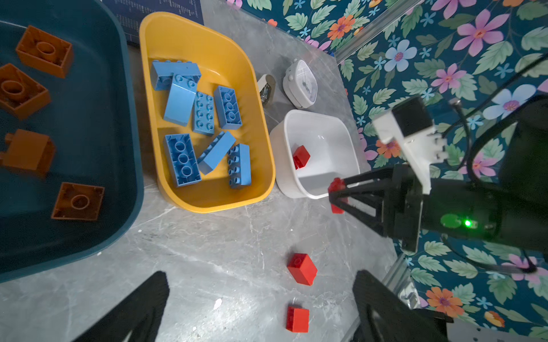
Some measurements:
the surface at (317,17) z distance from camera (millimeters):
560
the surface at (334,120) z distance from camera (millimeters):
467
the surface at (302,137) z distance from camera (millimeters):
467
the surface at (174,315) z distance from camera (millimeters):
227
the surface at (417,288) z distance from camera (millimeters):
657
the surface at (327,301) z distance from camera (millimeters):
386
